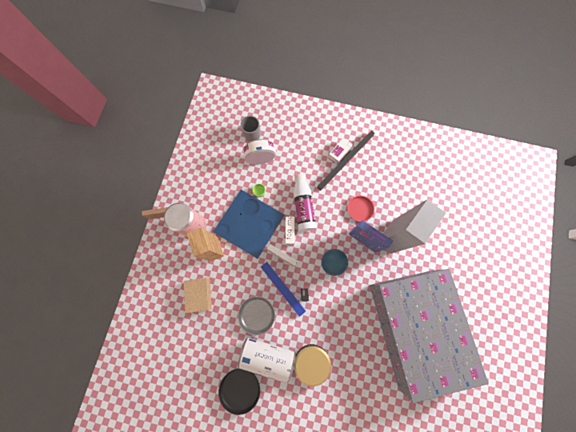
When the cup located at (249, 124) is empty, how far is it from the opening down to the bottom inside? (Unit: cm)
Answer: 5.0 cm
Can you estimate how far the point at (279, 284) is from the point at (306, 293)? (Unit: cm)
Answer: 8.9 cm
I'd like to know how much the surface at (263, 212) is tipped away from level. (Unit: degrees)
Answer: 1°
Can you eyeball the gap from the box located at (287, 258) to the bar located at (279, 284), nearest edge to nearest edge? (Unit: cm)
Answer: 2.5 cm
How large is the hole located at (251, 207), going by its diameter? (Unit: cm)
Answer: 4.5 cm
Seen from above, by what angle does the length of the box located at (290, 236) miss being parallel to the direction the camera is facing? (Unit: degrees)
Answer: 3°
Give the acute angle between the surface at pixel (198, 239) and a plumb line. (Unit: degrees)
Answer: 90°
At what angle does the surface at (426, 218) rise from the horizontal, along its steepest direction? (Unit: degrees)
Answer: 0°
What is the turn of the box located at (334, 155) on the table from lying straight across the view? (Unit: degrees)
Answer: 50°
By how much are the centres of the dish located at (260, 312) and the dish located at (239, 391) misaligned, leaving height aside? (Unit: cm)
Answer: 17.1 cm
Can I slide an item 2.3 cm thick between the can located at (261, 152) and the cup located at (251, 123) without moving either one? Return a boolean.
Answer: true
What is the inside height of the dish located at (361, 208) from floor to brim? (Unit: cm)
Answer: 0.9 cm
